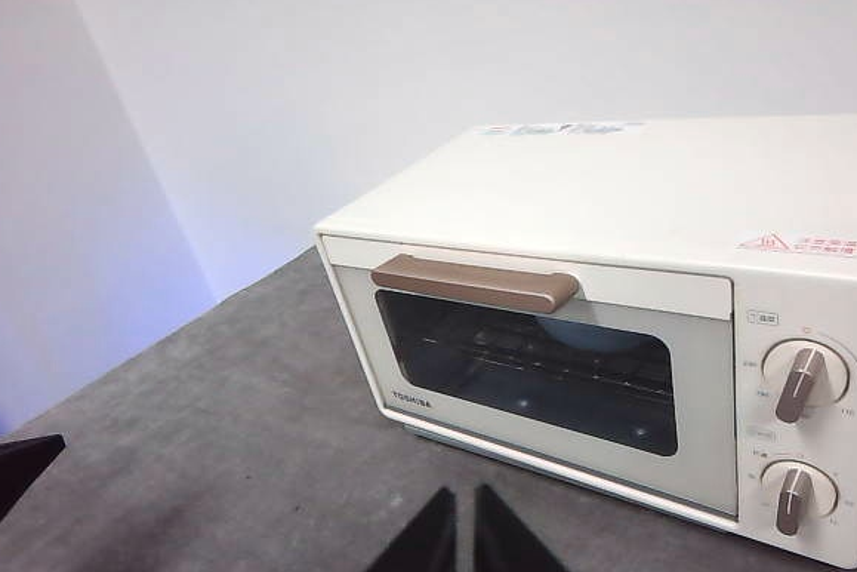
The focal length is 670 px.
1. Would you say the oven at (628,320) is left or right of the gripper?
right
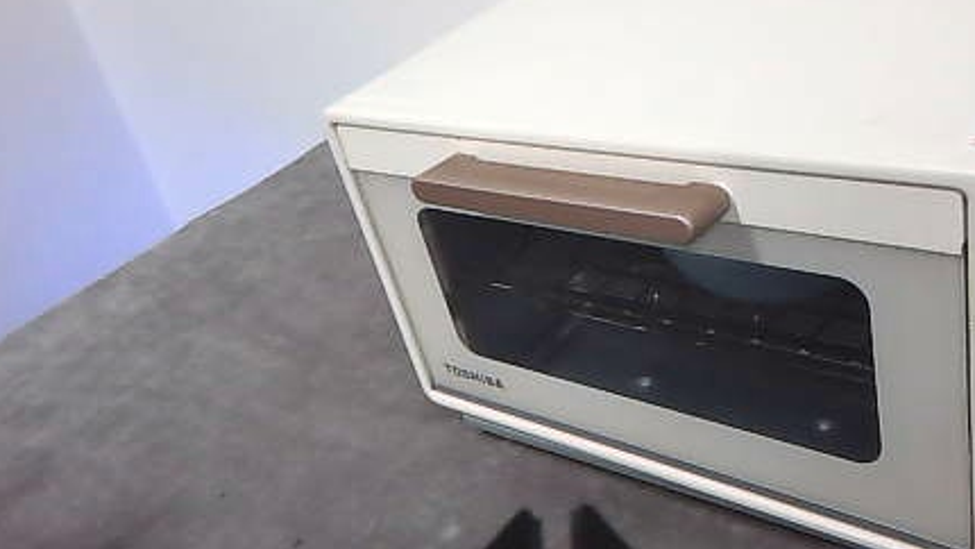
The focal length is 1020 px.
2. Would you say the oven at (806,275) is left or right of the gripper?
right
